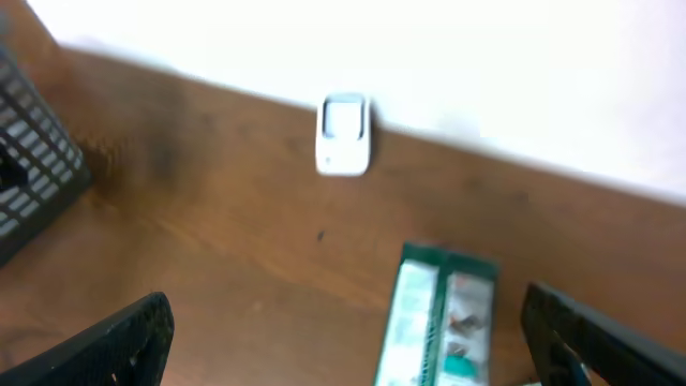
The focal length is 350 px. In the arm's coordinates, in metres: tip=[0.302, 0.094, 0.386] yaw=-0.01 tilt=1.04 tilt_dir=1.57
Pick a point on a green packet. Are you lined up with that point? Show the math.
Green packet: pixel (436, 341)
Spot straight below the gripper: below the picture
Gap right in the picture: about 0.113 m
Gap up in the picture: about 0.076 m
Picture right, in the arm's axes = (cos(yaw), sin(yaw)) = (cos(-0.01), sin(-0.01)) = (1.000, -0.010)
Picture up, in the arm's axes = (-sin(yaw), cos(yaw)) = (0.010, 1.000)
Move = gap right * picture right + gap up * picture up = 0.113 * (1.000, -0.010) + 0.076 * (0.010, 1.000) = (0.114, 0.075) m
New position = tip + move = (0.302, 0.094) + (0.114, 0.075) = (0.416, 0.169) m
Length of the move = sqrt(0.114^2 + 0.075^2) = 0.136 m
Lined up (within 0.02 m)? 0.136 >= 0.02, so no
